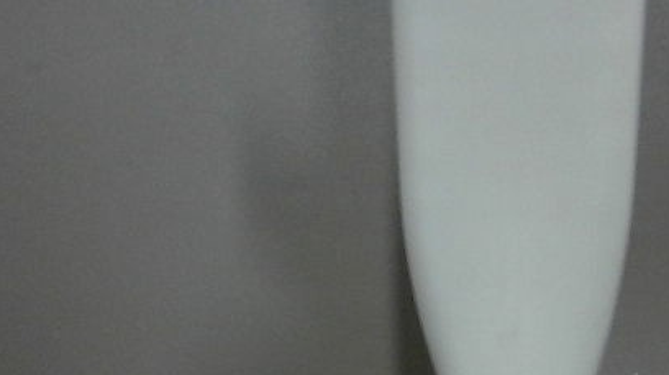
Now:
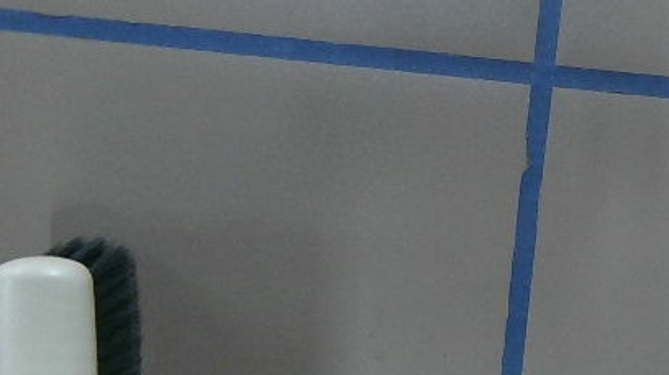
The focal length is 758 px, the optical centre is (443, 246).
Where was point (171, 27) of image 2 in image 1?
out of view
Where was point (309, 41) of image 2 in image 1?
out of view
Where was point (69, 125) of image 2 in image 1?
out of view
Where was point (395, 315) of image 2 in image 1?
out of view
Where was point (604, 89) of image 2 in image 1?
out of view
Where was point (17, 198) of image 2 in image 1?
out of view
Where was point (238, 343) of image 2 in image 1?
hidden
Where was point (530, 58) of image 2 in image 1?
out of view
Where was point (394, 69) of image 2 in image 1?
out of view
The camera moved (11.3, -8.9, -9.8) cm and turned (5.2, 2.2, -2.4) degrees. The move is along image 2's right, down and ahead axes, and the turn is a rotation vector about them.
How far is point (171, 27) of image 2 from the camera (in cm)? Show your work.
In image 1: out of view, so can't triangulate
Estimated depth ≈ 34.5 cm
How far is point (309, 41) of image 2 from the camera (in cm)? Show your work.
In image 1: out of view, so can't triangulate
Estimated depth ≈ 34.6 cm
